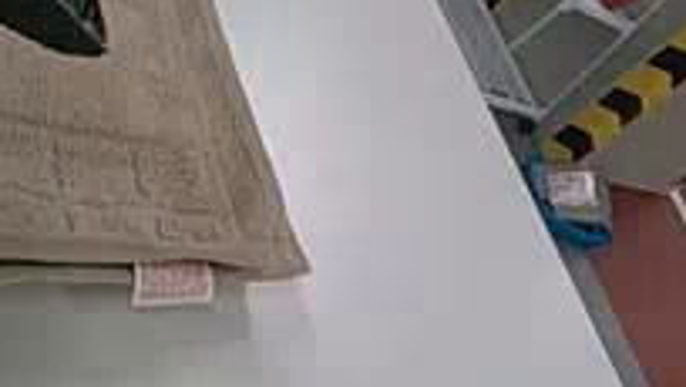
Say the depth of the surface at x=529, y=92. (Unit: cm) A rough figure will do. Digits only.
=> 236
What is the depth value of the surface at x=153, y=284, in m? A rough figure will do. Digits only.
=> 0.24
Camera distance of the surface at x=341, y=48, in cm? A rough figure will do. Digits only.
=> 43
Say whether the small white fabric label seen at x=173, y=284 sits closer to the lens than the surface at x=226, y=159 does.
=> yes
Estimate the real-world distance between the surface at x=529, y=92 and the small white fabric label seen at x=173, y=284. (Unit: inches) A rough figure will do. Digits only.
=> 88
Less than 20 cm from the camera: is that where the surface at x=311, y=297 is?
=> no
